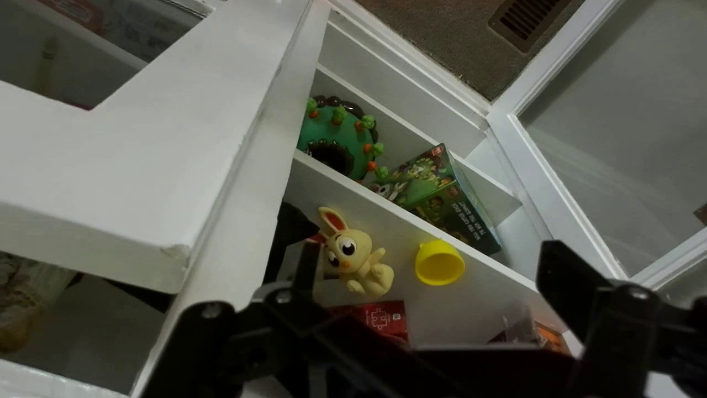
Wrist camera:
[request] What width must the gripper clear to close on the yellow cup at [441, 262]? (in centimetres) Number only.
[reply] 6.0
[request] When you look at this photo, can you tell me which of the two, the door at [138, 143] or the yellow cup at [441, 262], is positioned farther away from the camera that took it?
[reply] yellow cup
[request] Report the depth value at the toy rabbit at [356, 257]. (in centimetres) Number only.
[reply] 47.2
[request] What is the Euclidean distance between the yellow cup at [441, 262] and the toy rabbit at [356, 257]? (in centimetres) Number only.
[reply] 10.9
